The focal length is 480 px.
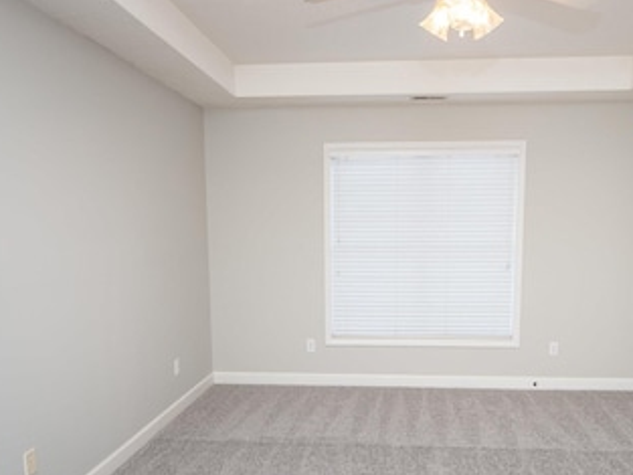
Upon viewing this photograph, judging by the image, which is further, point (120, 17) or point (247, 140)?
point (247, 140)

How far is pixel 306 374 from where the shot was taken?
4.18m

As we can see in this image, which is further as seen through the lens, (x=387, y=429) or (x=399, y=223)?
(x=399, y=223)

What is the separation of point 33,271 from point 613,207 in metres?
4.05

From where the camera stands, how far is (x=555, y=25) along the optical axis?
113 inches

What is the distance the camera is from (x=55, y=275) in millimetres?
2451

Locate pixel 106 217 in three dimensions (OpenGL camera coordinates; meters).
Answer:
(-1.17, 0.09, -2.86)

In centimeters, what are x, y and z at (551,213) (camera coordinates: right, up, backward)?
(198, 18, -384)

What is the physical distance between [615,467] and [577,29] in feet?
8.73

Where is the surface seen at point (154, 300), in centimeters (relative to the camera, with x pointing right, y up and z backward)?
(-108, -46, -336)

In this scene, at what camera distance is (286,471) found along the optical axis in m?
2.69

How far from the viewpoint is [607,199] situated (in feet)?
12.4

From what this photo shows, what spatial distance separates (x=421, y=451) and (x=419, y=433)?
10.1 inches

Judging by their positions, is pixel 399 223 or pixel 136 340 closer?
pixel 136 340

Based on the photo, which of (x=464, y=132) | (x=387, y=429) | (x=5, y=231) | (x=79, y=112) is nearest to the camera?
(x=5, y=231)

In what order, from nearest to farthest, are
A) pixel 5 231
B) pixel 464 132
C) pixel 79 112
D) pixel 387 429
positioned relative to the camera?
pixel 5 231 < pixel 79 112 < pixel 387 429 < pixel 464 132

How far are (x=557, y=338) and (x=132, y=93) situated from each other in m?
3.70

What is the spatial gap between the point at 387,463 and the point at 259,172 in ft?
8.45

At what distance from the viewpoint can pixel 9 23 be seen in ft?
7.35

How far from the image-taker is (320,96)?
3737 millimetres

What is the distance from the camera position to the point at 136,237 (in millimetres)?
3173

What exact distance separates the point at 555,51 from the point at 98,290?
335cm

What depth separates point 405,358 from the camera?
406 centimetres
